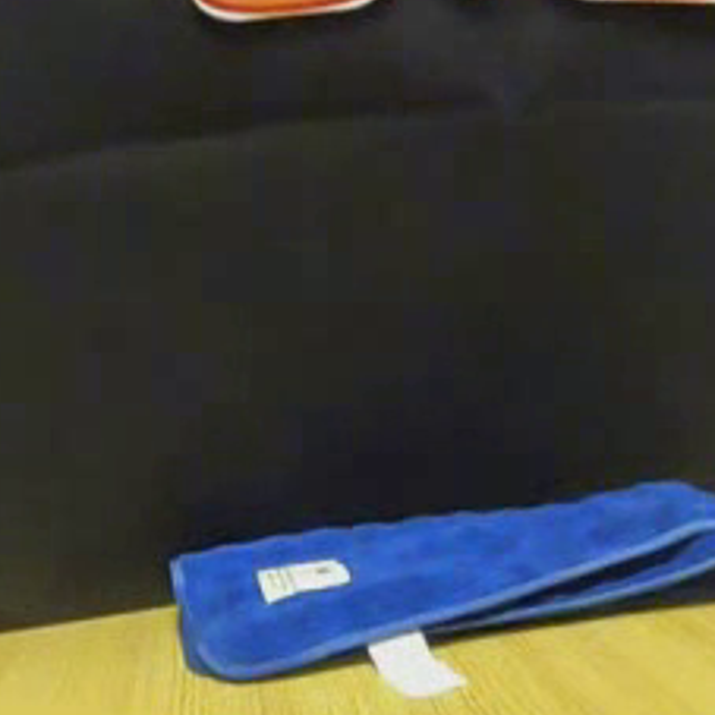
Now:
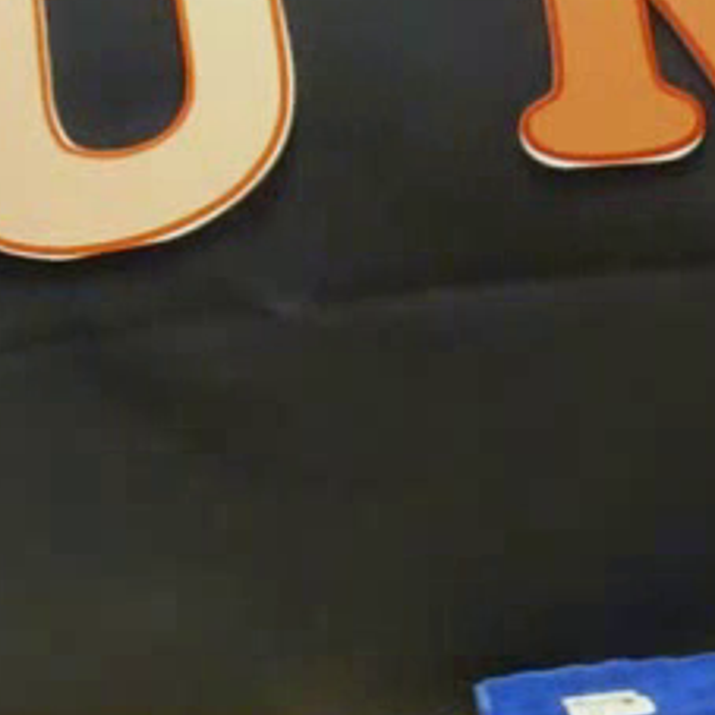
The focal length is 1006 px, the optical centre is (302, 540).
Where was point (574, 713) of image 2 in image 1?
[267, 585]
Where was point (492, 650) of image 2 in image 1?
[190, 527]
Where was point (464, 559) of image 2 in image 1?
[142, 435]
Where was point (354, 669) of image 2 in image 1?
[41, 558]
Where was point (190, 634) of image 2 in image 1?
out of view
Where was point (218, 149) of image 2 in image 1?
out of view
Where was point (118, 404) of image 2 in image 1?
out of view
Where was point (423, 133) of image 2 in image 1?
out of view
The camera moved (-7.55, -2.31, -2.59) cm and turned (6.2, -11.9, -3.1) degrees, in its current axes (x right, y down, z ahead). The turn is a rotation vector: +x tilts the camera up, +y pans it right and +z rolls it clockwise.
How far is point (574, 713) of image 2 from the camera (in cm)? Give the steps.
In image 1: (267, 585)
Lens distortion: too large to triangulate
Depth by eye ≈ 62.5 cm
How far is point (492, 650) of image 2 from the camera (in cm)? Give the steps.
In image 1: (190, 527)
Lens distortion: too large to triangulate
Depth by eye ≈ 69.1 cm
